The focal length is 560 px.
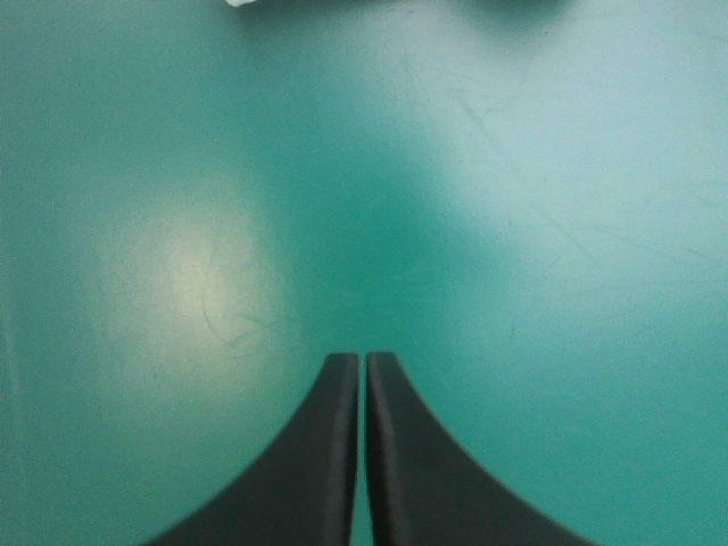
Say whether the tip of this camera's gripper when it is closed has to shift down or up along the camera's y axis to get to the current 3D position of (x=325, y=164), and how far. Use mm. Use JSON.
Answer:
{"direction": "up", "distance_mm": 63}

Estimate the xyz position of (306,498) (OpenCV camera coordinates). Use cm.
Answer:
(-0.6, 3.0, 6.7)

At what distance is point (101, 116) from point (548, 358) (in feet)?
0.648

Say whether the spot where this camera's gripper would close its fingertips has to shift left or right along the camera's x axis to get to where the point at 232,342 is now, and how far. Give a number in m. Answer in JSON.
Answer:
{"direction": "left", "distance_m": 0.053}

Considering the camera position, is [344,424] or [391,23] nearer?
[344,424]

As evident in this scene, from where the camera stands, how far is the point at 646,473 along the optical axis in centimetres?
21.9

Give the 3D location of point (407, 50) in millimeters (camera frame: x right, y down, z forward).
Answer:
(18, -72, 208)

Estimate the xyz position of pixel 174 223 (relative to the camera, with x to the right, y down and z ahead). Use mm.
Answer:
(-74, -9, 225)

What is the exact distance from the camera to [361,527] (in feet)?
0.755

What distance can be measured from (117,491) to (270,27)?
0.661ft

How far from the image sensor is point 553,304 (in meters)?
0.215

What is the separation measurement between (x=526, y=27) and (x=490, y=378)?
131 millimetres

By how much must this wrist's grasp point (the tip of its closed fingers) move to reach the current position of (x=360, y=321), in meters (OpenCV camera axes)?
(-0.001, -0.001, 0.103)

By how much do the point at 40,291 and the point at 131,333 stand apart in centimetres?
4.2

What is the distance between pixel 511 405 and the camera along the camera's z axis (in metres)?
0.221

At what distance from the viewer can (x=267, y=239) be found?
0.729ft

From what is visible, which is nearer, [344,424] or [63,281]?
[344,424]

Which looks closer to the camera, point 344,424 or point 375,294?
point 344,424

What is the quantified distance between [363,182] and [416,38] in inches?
2.21

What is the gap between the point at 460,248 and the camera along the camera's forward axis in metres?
0.215

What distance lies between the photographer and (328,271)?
0.221 metres

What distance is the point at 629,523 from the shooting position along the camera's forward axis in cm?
22.1

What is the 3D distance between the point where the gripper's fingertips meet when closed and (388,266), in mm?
102

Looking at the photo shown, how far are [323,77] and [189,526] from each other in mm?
177

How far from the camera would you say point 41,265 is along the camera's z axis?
0.764 ft
